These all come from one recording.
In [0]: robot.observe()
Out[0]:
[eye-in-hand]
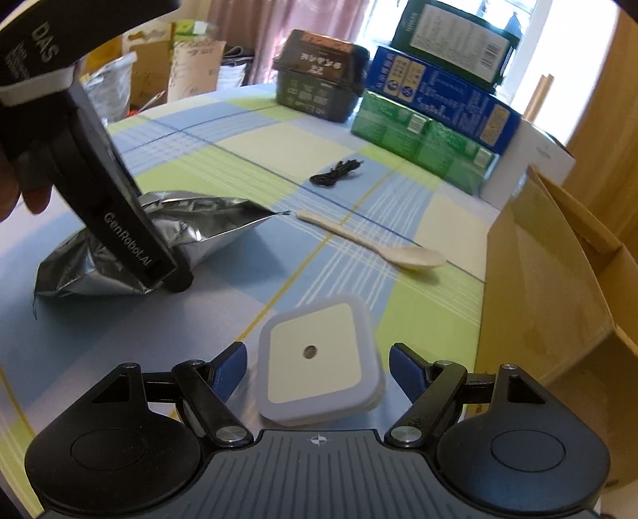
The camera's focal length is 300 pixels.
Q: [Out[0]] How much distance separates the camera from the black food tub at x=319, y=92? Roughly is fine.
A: roughly 49 centimeters
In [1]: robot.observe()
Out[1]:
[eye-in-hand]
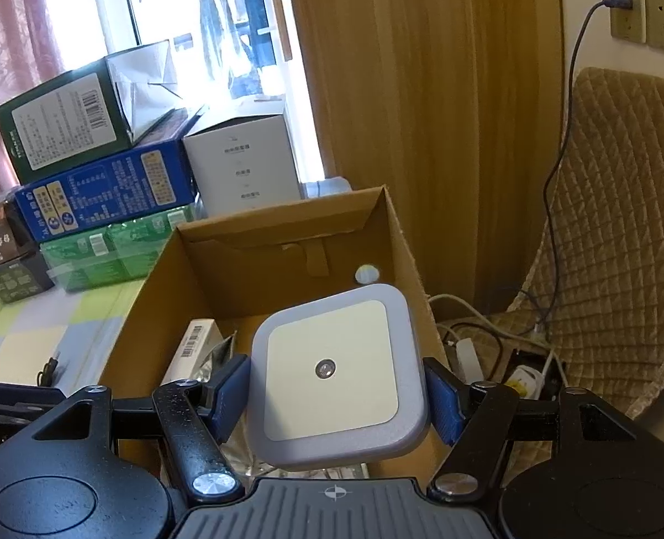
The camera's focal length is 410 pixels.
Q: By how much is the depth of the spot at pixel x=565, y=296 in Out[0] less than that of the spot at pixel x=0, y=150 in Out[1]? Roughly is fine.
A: 108 centimeters
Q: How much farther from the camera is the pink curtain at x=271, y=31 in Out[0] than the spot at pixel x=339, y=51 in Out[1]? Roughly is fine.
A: 56 centimeters
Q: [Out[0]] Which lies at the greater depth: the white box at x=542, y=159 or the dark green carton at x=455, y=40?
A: the white box
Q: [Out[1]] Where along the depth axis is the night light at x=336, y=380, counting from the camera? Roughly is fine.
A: roughly 12 centimeters
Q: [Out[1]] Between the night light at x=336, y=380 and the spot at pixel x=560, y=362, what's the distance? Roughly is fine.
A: roughly 66 centimeters
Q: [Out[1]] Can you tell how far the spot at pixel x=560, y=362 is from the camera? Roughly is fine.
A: roughly 63 centimeters
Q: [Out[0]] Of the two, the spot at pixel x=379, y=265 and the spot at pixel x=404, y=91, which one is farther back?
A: the spot at pixel x=404, y=91
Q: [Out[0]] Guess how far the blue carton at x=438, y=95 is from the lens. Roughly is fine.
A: roughly 40 centimeters
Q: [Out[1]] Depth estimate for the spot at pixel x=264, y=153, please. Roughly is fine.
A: roughly 49 centimeters
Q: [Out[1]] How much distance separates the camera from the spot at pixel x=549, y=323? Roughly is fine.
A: roughly 74 centimeters
